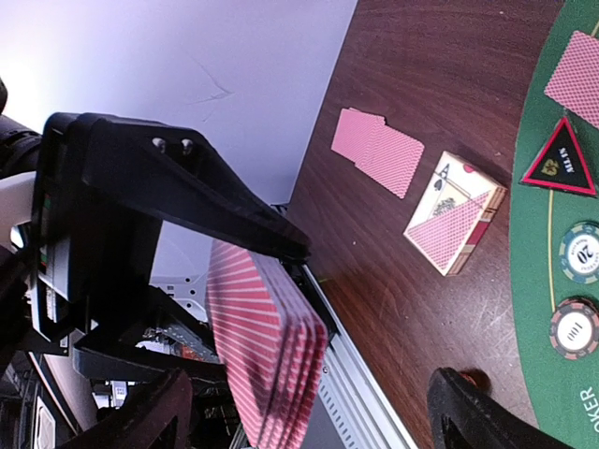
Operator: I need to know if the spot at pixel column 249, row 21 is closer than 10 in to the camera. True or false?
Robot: false
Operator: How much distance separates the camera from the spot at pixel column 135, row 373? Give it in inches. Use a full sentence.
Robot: The range from the camera to the spot at pixel column 135, row 373 is 4.2 in.
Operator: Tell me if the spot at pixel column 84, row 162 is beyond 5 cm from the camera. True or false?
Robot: true
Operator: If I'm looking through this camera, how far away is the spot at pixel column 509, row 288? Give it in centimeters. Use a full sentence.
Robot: The spot at pixel column 509, row 288 is at a depth of 21.4 cm.
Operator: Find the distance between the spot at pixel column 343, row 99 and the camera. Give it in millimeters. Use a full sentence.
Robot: In this image, the depth of the spot at pixel column 343, row 99 is roughly 443 mm.
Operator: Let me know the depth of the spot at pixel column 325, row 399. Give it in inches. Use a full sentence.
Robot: The distance from the camera to the spot at pixel column 325, row 399 is 16.7 in.
